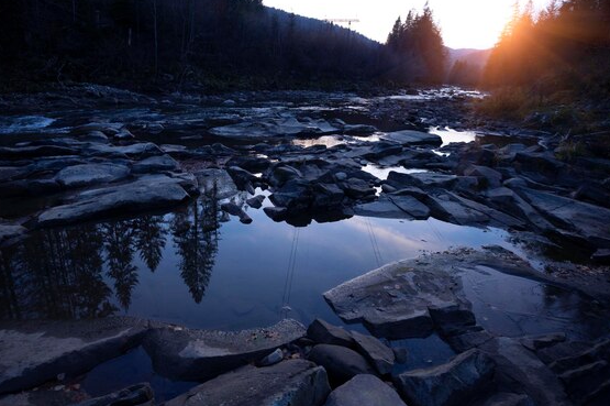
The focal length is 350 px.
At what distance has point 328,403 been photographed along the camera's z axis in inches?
98.7

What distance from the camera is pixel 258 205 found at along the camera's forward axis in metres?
7.19

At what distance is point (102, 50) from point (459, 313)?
118 ft

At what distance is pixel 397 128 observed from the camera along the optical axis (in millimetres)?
18524

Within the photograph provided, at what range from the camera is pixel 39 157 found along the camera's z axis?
8.84 meters

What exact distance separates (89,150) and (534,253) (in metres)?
10.8

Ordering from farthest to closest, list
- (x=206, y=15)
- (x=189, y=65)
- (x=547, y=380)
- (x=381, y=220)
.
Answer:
(x=206, y=15) > (x=189, y=65) > (x=381, y=220) > (x=547, y=380)

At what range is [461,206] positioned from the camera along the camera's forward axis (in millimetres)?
7414

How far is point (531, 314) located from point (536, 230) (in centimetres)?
316

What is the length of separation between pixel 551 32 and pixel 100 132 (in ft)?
115

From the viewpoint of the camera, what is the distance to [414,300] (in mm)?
4124

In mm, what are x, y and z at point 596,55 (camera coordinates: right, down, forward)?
(19416, -9834, 23247)

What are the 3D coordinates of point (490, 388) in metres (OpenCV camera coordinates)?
(1.47, 1.47, 2.79)

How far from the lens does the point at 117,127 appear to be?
1408cm

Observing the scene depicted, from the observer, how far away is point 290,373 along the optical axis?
8.73 ft

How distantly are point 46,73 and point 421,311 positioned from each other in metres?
28.1

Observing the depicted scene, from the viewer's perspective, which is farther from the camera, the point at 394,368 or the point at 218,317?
the point at 218,317

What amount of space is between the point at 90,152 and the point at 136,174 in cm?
238

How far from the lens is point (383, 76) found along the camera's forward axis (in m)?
60.9

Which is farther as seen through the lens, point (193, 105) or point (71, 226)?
point (193, 105)

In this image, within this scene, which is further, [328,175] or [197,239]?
[328,175]

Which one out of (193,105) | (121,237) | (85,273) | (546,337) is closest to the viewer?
(546,337)

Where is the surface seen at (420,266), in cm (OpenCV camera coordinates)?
(162, 89, 492)
